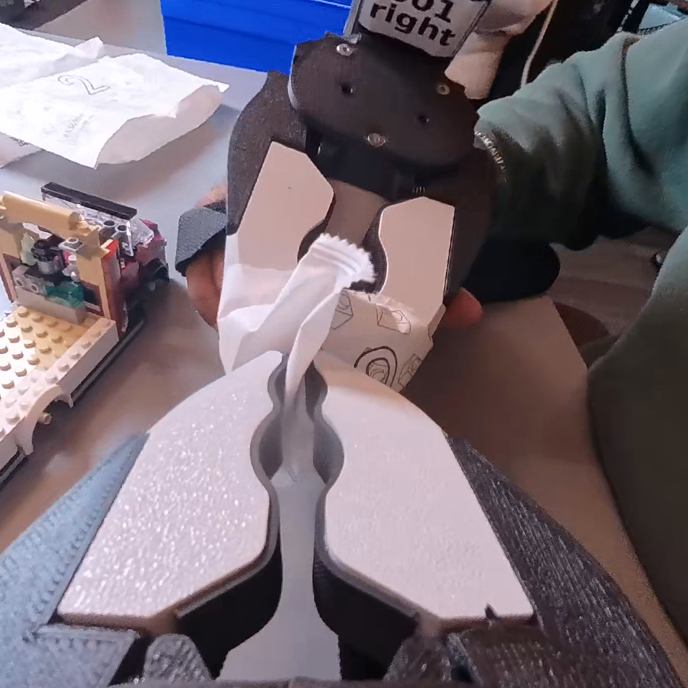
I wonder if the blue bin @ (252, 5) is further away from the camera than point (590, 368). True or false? true
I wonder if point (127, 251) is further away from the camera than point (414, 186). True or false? true
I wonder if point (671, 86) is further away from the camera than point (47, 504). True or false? true
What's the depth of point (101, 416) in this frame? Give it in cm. Roughly 21.7cm.
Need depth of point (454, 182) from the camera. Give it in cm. It's 19.1cm away.
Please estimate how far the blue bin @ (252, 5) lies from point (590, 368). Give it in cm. Looks like 60.2cm.
